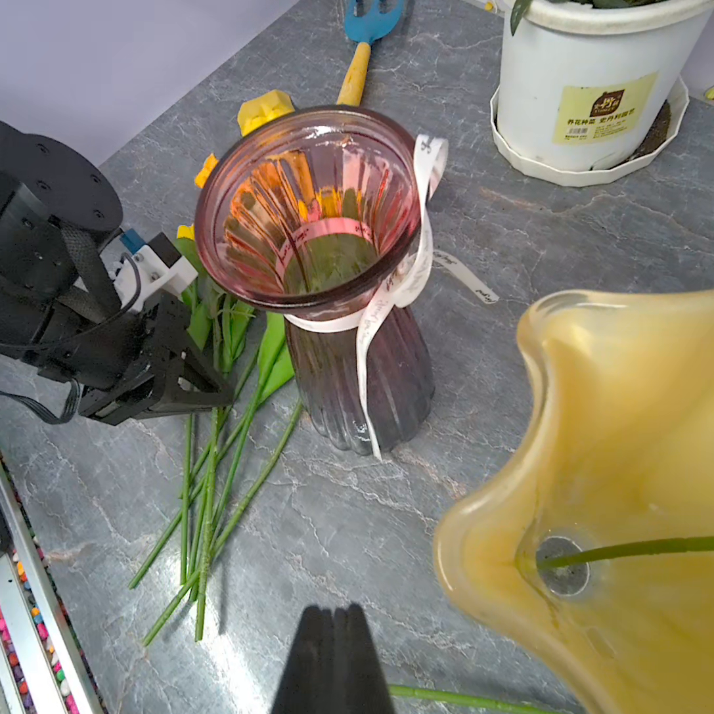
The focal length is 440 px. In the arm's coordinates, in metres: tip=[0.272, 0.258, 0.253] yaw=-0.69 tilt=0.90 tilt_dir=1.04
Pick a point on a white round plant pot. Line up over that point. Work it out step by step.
White round plant pot: pixel (592, 64)
Spot straight below the gripper: (395, 609)
Gap right in the image ≈ 0.164 m
Gap up in the image ≈ 0.329 m
Image right, in the arm's axes = (cos(yaw), sin(yaw)) = (cos(-0.69), sin(-0.69)) = (0.771, -0.637)
Image up, in the arm's axes = (-sin(yaw), cos(yaw)) = (0.637, 0.771)
Move = gap right × image right + gap up × image up = 0.164 × (0.771, -0.637) + 0.329 × (0.637, 0.771) = (0.336, 0.149) m
Target = tip + move = (0.272, 0.258) + (0.336, 0.149) = (0.608, 0.407) m
Distance to move = √(0.336² + 0.149²) = 0.368 m
Lined up before the move (within 0.02 m)? 0.368 ≥ 0.02, so no
